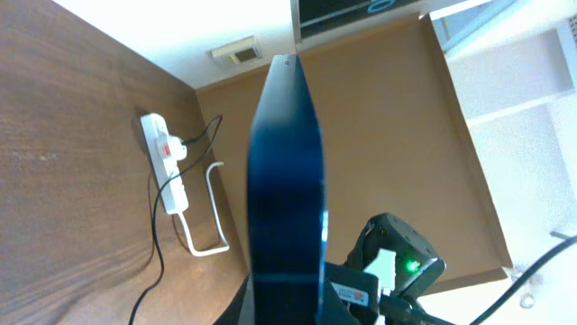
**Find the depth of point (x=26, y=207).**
308 mm

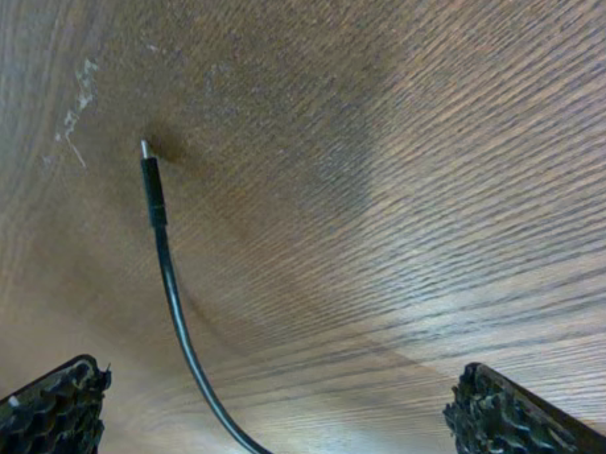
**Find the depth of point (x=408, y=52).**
104 mm

